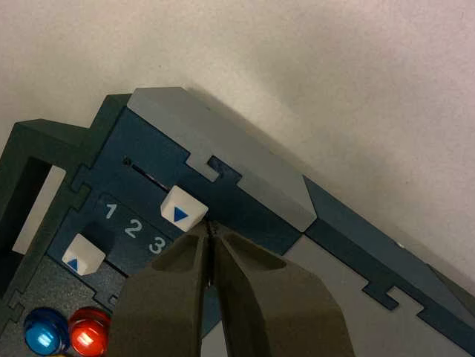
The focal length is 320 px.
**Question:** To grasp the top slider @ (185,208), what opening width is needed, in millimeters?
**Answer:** My estimate is 18 millimeters.

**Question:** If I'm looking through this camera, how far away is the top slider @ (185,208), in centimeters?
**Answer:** Estimated at 14.0 centimeters.

